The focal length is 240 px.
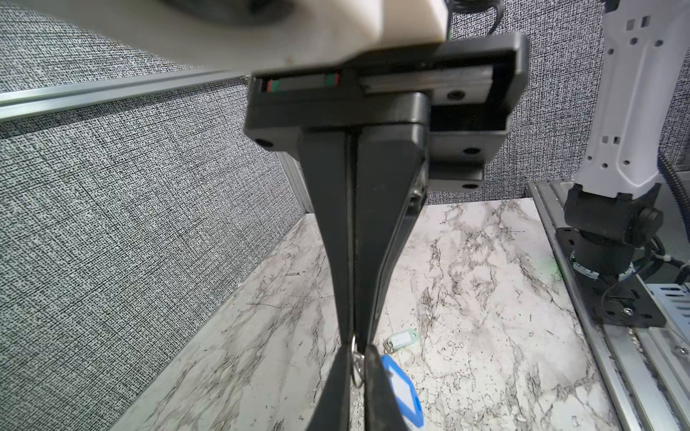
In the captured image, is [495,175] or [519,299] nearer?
[519,299]

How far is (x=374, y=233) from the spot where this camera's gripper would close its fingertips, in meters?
0.048

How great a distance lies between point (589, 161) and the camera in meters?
0.308

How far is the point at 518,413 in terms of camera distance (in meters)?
0.278

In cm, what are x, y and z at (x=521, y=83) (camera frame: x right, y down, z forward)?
(5.2, -4.0, 7.4)

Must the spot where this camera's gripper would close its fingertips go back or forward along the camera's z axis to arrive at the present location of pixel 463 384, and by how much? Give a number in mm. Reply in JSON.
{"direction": "forward", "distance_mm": 222}

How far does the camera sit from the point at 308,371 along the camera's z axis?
39.4 centimetres

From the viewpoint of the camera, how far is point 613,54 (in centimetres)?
25.4

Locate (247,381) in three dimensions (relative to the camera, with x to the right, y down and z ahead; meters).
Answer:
(-0.185, 0.257, 0.412)

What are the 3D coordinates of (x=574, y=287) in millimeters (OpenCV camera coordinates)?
(342, 96, 375)

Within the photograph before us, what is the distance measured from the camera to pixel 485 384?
1.018 ft

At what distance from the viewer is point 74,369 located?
0.414 meters

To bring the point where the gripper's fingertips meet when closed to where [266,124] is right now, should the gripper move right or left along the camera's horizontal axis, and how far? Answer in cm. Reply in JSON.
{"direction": "left", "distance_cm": 3.3}

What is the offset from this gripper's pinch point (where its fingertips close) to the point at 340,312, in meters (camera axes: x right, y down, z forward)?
(-0.005, -0.017, 0.001)

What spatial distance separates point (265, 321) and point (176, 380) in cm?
18.0

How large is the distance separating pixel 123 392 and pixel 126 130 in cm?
48.1

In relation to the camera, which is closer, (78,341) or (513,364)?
(513,364)

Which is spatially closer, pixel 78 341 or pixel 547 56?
pixel 78 341

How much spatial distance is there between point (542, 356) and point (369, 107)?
0.394m

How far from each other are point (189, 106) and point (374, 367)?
73.0 cm

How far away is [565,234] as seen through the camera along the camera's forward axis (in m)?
0.455

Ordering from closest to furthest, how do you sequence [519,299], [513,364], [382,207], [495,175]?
[382,207] < [513,364] < [519,299] < [495,175]

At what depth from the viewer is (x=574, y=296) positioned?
366 mm

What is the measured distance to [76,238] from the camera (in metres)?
0.425

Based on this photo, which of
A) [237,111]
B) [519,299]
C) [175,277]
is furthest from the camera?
[237,111]

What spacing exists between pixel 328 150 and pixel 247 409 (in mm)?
442

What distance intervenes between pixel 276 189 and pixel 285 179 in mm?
62
